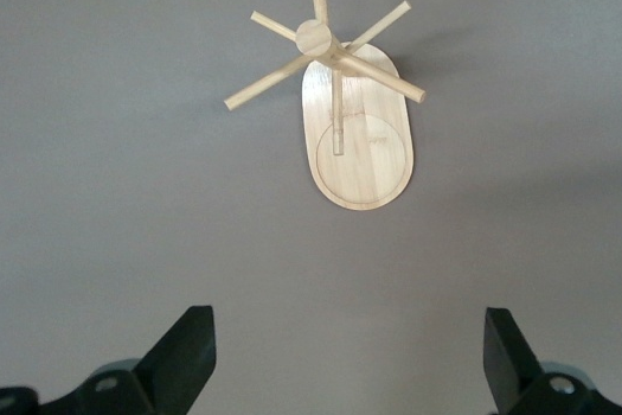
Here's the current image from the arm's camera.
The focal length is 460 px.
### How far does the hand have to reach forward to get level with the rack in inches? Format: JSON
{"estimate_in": 17.6}

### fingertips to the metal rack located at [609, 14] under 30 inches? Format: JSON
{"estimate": null}

